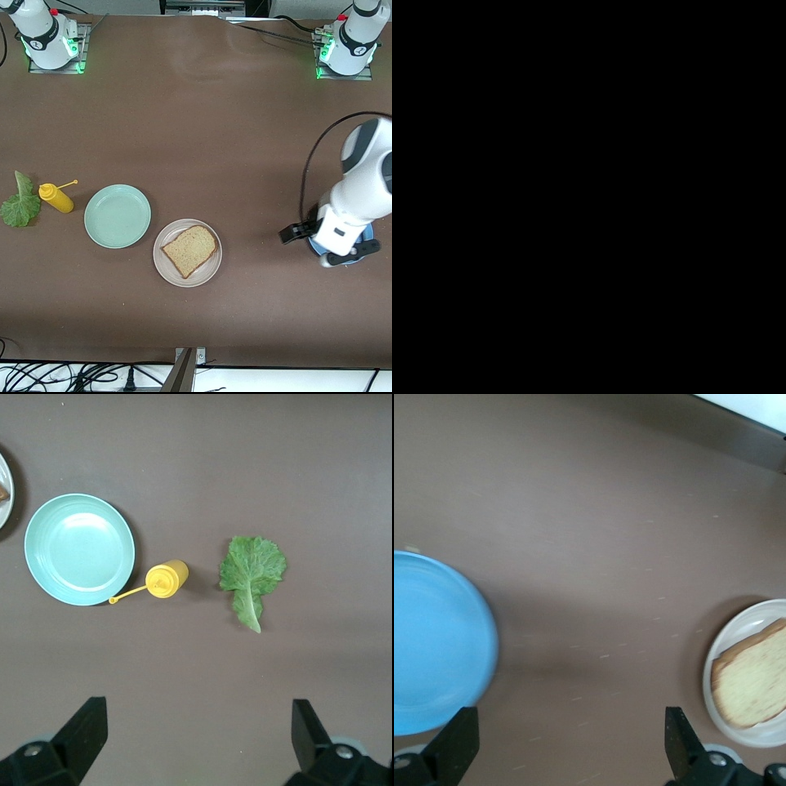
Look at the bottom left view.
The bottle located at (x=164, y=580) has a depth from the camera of 17.4 inches.
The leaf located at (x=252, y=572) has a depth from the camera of 21.9 inches.
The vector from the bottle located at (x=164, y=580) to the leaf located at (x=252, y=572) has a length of 7.2 inches.
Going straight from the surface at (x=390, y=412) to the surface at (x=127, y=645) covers 24.7 inches.
